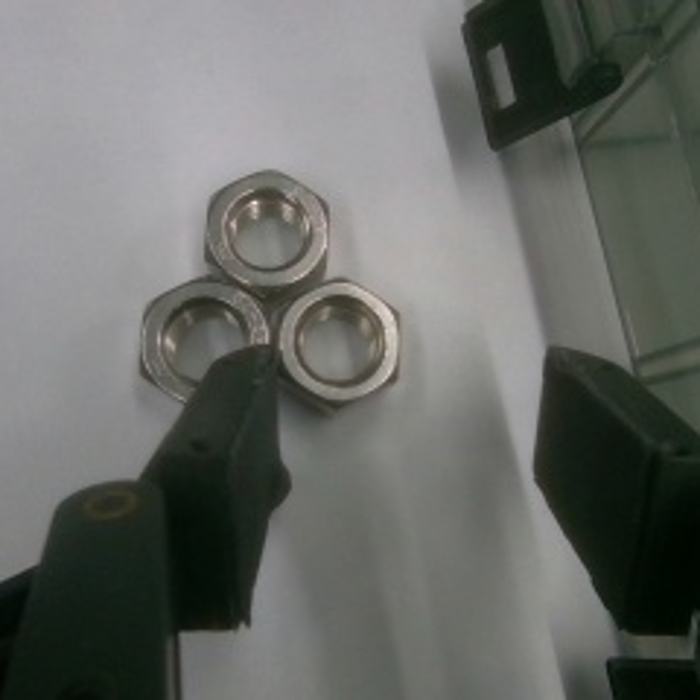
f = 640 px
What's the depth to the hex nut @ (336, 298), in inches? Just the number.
4.4

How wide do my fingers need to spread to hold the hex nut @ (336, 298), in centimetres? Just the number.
2.0

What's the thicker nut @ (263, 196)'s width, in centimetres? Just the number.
2.1

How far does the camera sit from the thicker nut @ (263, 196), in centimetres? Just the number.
11.2

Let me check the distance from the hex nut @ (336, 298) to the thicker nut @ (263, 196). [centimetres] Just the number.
2.2

